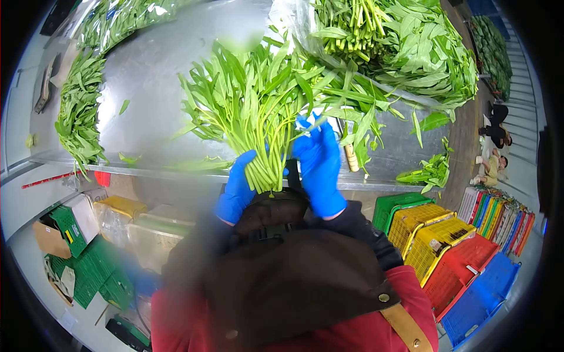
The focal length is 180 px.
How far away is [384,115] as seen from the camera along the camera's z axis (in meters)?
0.465

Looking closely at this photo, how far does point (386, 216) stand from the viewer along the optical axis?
4.020 feet

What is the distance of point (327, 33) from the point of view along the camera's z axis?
27.5cm

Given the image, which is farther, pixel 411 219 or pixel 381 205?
pixel 381 205

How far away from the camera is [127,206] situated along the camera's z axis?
1.125 metres

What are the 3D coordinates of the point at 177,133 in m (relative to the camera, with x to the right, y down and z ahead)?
(-0.276, -0.109, 0.447)

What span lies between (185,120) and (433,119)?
0.846 meters

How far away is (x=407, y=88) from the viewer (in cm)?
36.5

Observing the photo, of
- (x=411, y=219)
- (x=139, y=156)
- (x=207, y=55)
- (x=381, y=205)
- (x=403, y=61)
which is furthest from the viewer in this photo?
(x=381, y=205)

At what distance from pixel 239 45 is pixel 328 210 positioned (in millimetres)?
467

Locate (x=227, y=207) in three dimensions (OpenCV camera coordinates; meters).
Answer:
(-0.095, 0.069, 0.343)

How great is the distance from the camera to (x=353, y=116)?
45.1cm

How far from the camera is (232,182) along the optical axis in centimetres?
33.6

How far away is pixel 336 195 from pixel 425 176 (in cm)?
49.4

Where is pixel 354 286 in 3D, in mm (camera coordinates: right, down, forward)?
(97, 141, 175)

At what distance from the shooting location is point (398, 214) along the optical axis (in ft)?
3.475

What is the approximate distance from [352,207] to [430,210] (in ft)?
4.279

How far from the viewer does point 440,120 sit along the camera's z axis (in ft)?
1.514

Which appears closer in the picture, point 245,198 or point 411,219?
point 245,198

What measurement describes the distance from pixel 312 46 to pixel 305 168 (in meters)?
0.301

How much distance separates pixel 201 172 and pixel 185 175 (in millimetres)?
51

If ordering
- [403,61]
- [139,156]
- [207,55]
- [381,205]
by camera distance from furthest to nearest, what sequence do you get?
1. [381,205]
2. [139,156]
3. [207,55]
4. [403,61]

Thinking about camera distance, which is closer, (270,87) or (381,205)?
(270,87)
